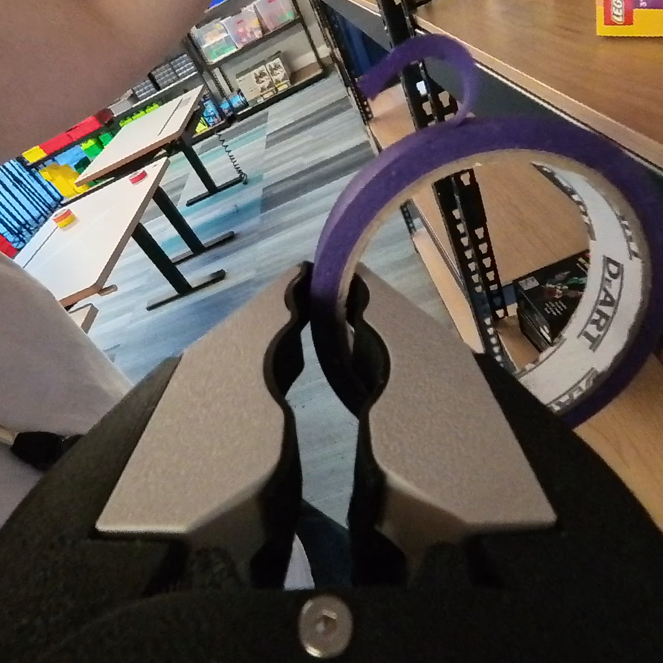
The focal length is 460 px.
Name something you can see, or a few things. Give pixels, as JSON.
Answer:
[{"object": "purple tape roll", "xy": [497, 274]}]

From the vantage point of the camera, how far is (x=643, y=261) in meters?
0.117

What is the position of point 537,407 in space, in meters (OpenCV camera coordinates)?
(0.037, 0.013, 0.083)

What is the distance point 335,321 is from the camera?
0.399 ft

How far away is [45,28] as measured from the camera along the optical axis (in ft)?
0.949

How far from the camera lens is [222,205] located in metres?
3.753

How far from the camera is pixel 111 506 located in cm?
6.8

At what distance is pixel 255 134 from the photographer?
4.837m

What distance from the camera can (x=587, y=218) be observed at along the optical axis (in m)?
0.128

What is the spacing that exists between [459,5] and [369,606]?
0.538 metres

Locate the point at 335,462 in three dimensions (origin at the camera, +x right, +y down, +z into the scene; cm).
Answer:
(1.4, 43.4, 159.2)

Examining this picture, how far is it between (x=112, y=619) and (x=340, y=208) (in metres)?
0.091

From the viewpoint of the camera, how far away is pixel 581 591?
0.192 ft
